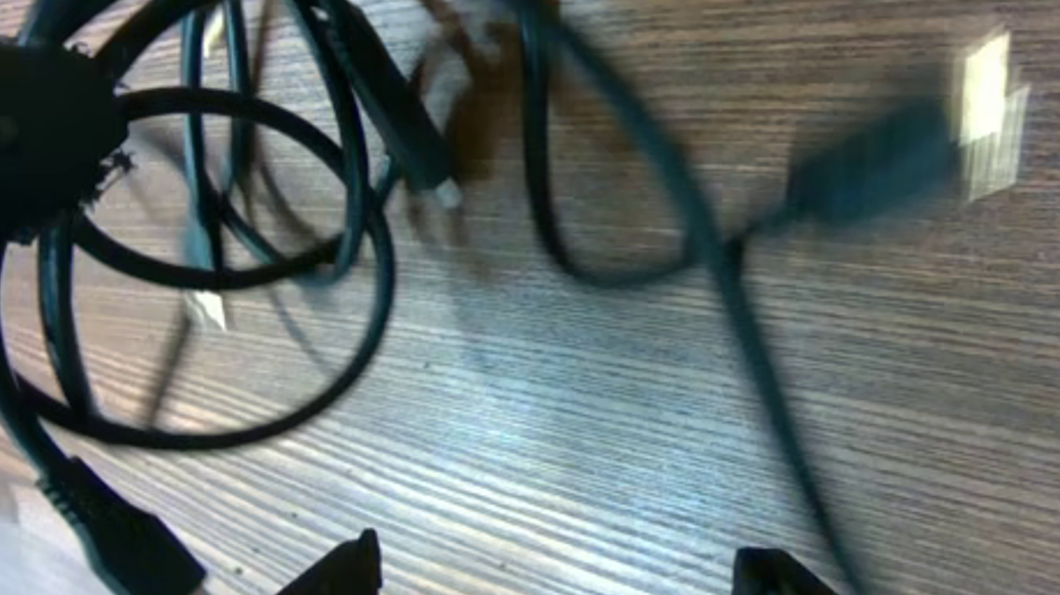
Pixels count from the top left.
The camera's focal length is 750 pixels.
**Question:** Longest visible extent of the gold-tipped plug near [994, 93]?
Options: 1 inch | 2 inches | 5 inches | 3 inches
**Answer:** 1 inch

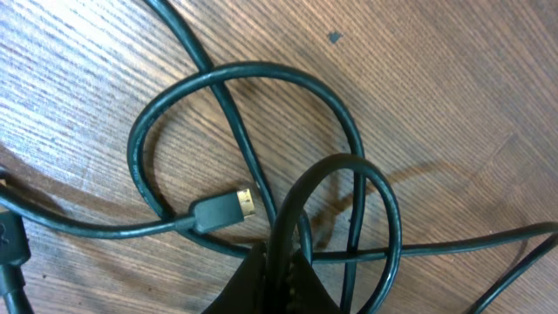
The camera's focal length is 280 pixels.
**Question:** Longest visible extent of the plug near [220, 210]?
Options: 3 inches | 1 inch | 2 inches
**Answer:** 1 inch

